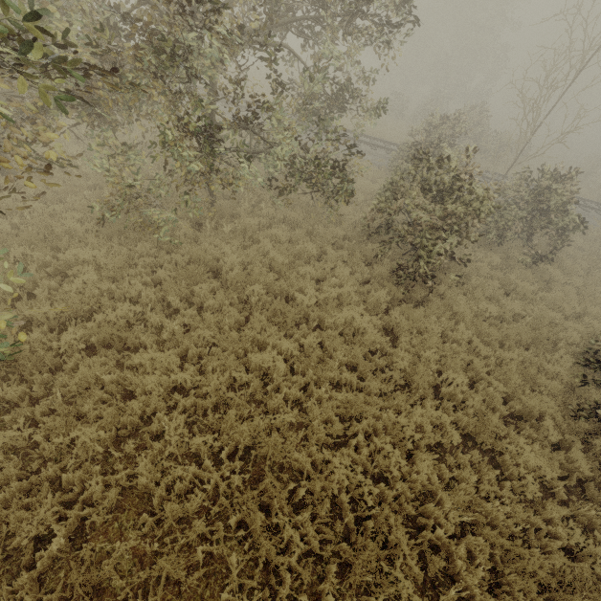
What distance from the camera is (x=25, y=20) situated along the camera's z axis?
8.51 ft

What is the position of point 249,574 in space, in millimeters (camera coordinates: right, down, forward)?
(-687, 3666, 4114)

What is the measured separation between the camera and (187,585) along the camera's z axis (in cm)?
388

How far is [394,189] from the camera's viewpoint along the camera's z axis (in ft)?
30.2

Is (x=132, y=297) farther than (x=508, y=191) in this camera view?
No

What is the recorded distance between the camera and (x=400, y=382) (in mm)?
6489

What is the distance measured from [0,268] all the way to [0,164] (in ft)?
13.6

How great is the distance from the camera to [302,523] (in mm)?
4399

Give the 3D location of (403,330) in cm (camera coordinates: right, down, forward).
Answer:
(258, 75, 768)

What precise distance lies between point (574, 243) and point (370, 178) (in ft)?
33.4

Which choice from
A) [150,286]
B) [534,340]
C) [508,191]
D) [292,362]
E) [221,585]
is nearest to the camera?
[221,585]

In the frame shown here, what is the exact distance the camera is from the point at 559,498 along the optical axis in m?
5.74

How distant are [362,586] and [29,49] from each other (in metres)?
7.19

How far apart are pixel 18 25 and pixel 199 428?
534 centimetres

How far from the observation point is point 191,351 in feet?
19.9

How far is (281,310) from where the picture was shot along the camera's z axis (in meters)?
7.15

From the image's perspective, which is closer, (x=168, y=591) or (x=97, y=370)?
(x=168, y=591)

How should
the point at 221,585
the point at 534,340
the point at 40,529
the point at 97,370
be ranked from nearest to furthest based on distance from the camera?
1. the point at 40,529
2. the point at 221,585
3. the point at 97,370
4. the point at 534,340

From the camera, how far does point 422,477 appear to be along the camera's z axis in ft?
16.9

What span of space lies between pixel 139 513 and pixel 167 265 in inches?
202

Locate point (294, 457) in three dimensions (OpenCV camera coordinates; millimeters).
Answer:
(-107, 2629, 5132)

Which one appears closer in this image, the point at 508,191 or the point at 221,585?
the point at 221,585
